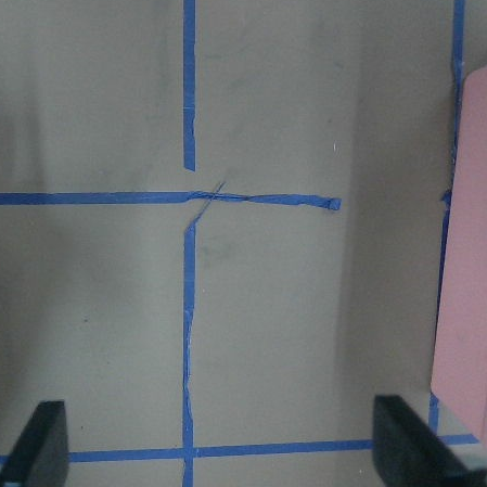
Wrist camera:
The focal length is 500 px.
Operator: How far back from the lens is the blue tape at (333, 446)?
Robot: 47.5 cm
